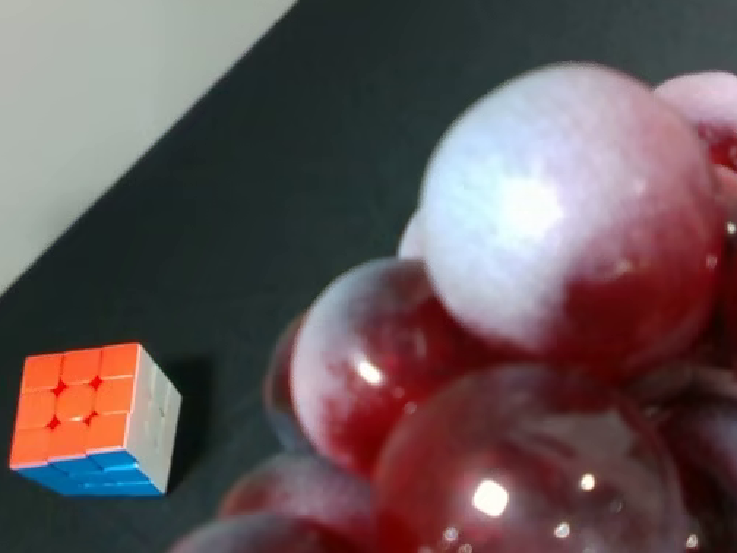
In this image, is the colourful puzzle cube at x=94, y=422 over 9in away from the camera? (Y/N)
Y

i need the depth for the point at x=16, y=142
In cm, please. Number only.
51

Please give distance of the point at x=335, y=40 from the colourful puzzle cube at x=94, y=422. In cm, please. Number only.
31

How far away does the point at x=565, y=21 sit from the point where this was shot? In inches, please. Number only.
23

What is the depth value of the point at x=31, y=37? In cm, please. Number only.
49

